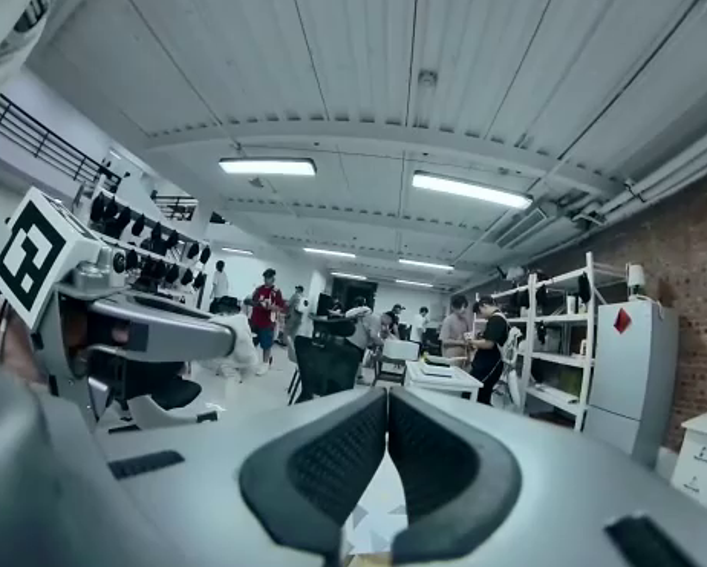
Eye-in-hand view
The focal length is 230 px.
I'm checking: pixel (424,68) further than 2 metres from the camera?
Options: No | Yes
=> No
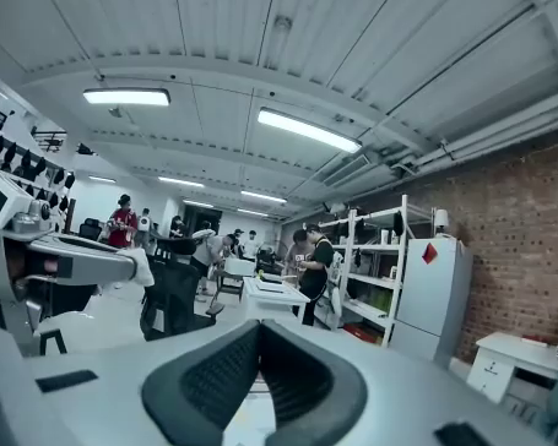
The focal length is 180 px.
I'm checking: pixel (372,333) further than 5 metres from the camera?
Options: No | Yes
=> No
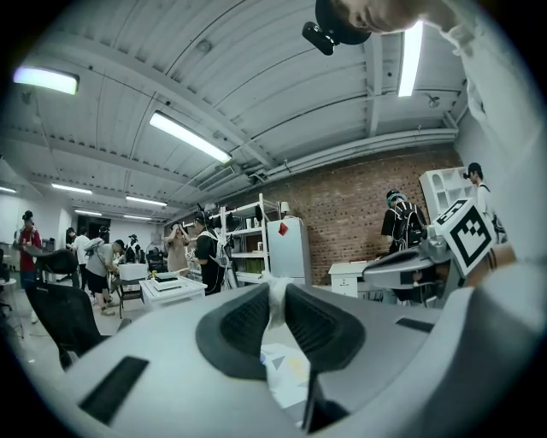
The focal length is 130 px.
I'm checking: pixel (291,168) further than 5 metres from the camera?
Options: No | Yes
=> No
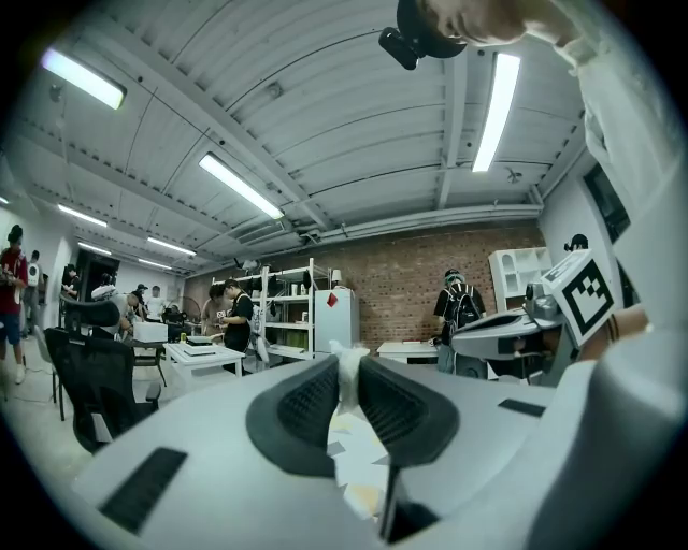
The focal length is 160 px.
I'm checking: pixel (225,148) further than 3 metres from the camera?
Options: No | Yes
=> No
